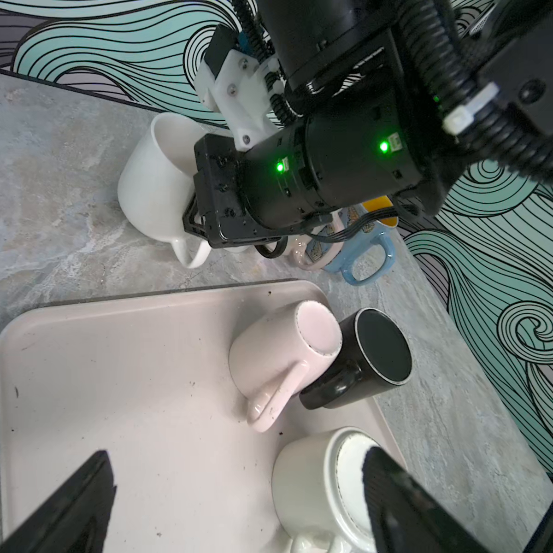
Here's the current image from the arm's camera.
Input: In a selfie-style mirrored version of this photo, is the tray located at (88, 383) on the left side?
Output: no
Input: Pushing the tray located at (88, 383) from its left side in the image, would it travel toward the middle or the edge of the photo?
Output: the middle
